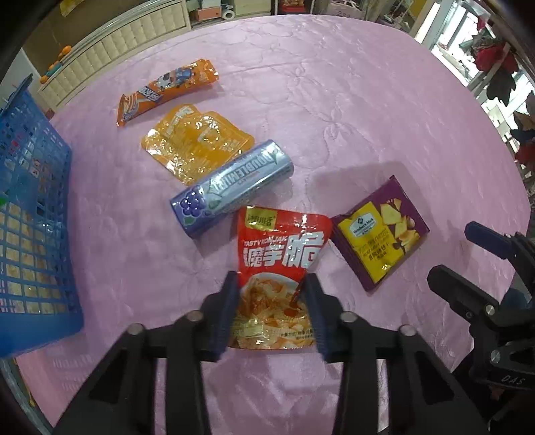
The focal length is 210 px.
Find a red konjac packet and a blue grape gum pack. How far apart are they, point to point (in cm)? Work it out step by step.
Red konjac packet: pixel (281, 248), depth ~ 11.1 cm
Blue grape gum pack: pixel (234, 186), depth ~ 11.4 cm
Offset in the image plane ~ 4.3 cm
Depth offset = 11.4 - 11.1 = 0.3 cm
Straight-line distance = sqrt(offset in the image plane**2 + depth offset**2) = sqrt(4.3**2 + 0.3**2) = 4.3 cm
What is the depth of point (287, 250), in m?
0.111
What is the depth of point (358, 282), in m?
0.120
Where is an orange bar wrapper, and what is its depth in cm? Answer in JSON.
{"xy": [168, 90], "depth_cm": 13.5}
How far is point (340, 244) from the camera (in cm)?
12.4
